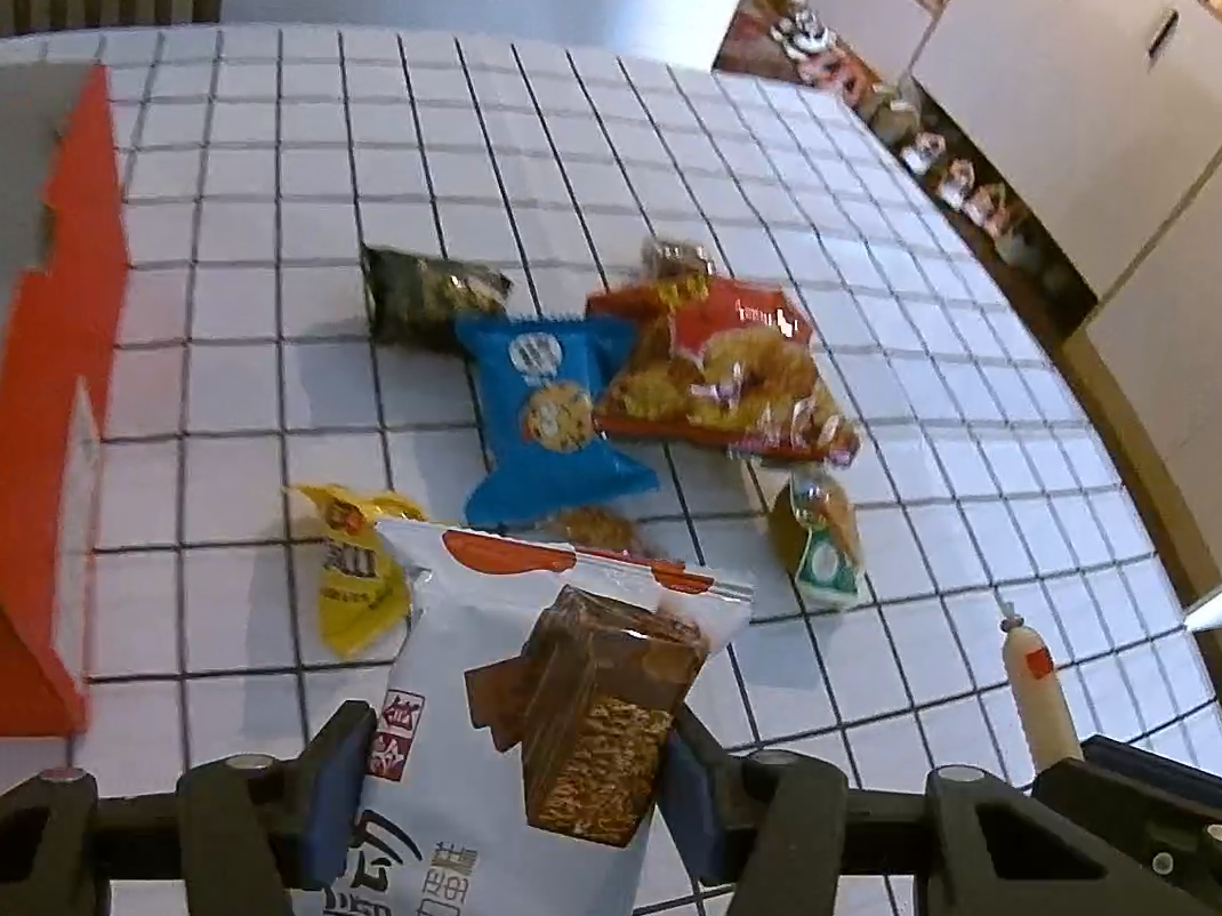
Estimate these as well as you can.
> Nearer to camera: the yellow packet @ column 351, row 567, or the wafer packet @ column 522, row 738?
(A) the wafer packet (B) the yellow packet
(A)
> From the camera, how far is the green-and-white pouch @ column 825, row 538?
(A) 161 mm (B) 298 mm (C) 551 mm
(B)
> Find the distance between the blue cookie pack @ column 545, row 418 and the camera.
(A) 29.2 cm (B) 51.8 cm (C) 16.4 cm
(A)
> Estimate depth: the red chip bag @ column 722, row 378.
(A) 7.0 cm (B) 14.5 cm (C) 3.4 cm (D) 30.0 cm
(D)
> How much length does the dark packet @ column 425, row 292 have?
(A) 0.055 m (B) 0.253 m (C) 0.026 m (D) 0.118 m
(A)
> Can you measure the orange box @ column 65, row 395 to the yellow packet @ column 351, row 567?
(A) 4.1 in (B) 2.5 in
(A)
